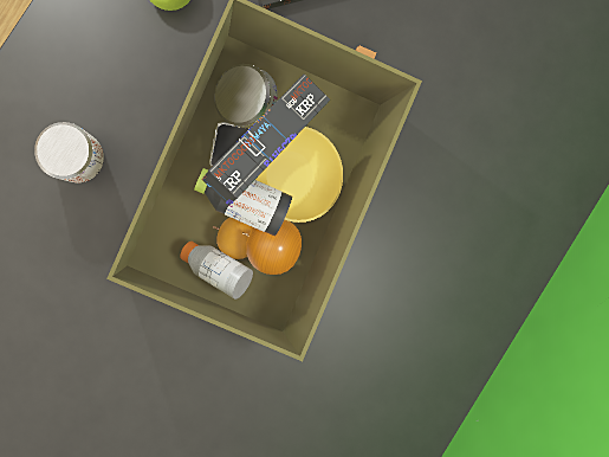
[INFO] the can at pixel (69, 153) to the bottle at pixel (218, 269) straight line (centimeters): 25.0
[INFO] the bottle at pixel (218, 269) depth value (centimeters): 89.6
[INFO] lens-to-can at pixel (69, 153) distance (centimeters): 82.6
